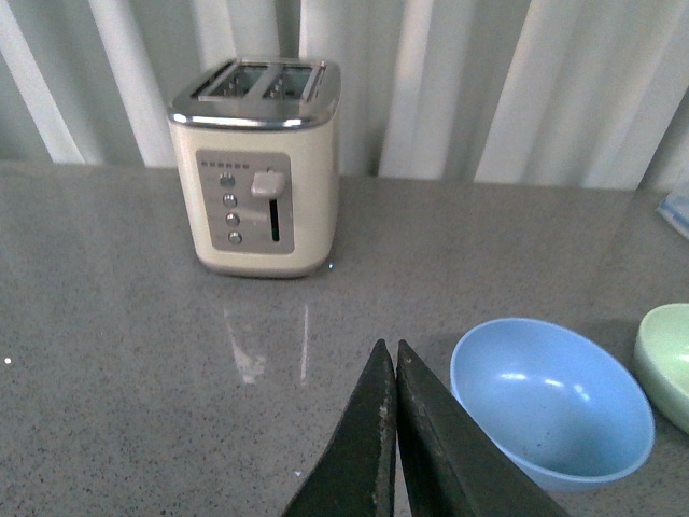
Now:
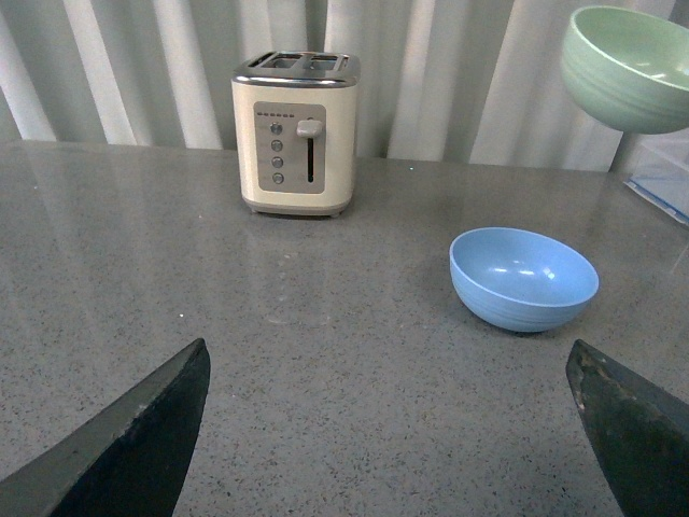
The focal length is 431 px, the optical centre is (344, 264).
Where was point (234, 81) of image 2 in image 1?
[170, 121]
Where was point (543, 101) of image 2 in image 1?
[564, 111]
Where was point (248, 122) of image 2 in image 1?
[191, 173]
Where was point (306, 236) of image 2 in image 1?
[273, 308]
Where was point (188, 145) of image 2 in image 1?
[146, 162]
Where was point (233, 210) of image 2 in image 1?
[186, 266]
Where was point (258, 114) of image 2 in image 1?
[203, 164]
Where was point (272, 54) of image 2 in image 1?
[231, 64]
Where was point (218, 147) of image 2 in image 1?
hidden
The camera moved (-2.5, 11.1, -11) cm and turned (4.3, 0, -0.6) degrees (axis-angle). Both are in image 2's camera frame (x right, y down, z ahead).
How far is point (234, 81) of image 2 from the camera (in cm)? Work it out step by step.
In image 1: (170, 121)
Lens distortion: small
Without the rotation = (170, 121) rotated by (-4.3, 0, 0.6) degrees = (175, 154)
Parallax in y = 154 − 81 = 73 px
Pixels from centre = 154 − 264 = -110 px
Depth = (focal length × move down − pixels from centre × move ahead) / parallax = (431 × 11.1 − (-110) × (-11)) / 73 = (4784.1 − 1210) / 73 = 3574.1 / 73 = 49.0 cm
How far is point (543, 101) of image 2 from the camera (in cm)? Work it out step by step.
In image 1: (564, 111)
Lens distortion: small
Without the rotation = (564, 111) rotated by (-4.3, 0, 0.6) degrees = (560, 149)
Parallax in y = 149 − 101 = 48 px
Pixels from centre = 149 − 264 = -115 px
Depth = (focal length × move down − pixels from centre × move ahead) / parallax = (431 × 11.1 − (-115) × (-11)) / 48 = (4784.1 − 1265) / 48 = 3519.1 / 48 = 73.3 cm
